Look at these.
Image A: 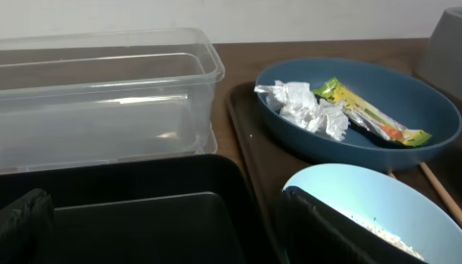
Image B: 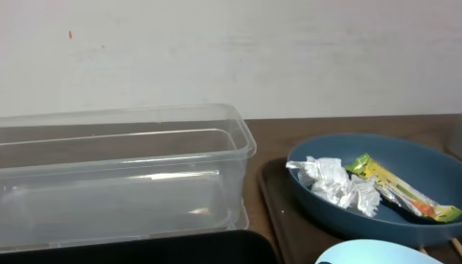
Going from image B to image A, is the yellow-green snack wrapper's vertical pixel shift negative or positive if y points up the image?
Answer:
Positive.
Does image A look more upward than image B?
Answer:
No.
